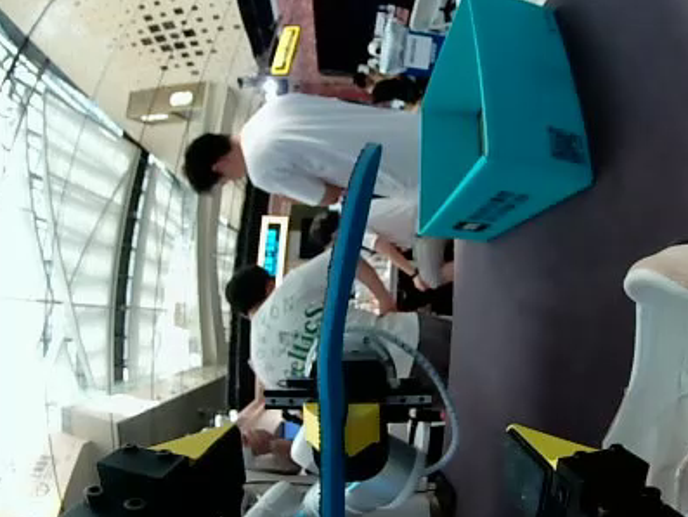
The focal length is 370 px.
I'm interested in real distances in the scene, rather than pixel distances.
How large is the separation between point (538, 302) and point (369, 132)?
2.776 feet

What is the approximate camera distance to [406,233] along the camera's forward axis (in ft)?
7.78

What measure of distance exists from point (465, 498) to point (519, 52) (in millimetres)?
820

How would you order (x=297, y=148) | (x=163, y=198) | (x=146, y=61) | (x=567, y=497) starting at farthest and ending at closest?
(x=163, y=198), (x=146, y=61), (x=297, y=148), (x=567, y=497)

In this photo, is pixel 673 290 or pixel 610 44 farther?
pixel 610 44

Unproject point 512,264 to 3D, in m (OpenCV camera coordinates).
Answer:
(0.283, 0.006, 0.571)

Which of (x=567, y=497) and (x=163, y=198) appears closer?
(x=567, y=497)

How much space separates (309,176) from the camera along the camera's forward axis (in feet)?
3.95

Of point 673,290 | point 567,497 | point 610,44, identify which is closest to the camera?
point 567,497

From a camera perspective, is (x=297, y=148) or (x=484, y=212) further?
(x=297, y=148)

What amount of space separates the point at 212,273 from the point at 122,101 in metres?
3.85

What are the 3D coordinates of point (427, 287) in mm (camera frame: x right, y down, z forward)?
(562, 190, 2421)

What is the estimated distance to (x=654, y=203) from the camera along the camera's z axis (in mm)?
244

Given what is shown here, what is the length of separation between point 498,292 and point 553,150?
334mm

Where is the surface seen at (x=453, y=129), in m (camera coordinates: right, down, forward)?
(0.230, -0.285, 0.733)

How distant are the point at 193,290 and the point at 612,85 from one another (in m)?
7.53

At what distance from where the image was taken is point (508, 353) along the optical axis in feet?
1.80

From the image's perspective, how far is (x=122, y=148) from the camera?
557.5 cm

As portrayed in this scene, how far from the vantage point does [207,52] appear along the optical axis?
5.54 m

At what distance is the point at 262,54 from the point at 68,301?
5.19 m

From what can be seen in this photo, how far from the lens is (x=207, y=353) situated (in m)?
7.18

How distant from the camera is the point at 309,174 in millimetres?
1199

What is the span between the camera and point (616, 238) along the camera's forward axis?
0.30 meters
